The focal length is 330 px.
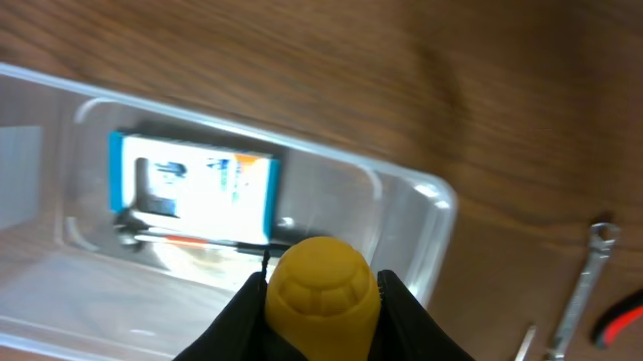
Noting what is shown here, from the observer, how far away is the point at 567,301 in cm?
32.3

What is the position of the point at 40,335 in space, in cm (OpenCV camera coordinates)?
(-28.9, 16.3, 33.7)

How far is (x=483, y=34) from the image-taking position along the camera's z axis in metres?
0.263

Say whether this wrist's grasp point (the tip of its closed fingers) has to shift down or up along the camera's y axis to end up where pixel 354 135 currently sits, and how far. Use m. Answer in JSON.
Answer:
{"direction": "up", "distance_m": 0.073}

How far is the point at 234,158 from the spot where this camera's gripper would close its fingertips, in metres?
0.187

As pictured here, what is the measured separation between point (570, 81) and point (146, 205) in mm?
376

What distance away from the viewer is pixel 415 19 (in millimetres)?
261

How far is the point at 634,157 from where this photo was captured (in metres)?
0.288

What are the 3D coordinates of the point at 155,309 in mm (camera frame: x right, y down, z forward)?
(-165, 132, 328)

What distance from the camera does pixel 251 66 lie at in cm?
27.1

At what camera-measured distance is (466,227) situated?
30.5 centimetres

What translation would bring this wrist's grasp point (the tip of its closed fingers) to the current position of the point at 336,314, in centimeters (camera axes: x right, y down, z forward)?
(0.4, -0.4, -2.2)

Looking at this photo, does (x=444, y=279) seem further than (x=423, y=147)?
Yes

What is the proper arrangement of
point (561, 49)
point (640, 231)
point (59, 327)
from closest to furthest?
point (561, 49) < point (640, 231) < point (59, 327)

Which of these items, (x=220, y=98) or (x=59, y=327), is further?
(x=59, y=327)

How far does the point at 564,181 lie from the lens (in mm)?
293

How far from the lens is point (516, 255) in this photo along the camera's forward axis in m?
0.312

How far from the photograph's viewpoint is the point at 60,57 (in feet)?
0.885

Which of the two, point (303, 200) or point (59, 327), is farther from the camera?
point (59, 327)

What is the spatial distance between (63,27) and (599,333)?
0.575 m

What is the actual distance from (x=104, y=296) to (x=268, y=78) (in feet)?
0.890

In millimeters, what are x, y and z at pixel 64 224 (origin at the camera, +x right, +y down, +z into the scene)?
(-241, 43, 306)

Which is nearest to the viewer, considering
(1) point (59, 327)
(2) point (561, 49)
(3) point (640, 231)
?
(2) point (561, 49)

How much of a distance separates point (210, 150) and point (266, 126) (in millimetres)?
52

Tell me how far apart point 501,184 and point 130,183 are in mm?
327

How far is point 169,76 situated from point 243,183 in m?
0.110

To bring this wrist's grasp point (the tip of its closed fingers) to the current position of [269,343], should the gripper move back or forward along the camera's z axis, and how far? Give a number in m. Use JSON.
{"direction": "back", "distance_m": 0.017}
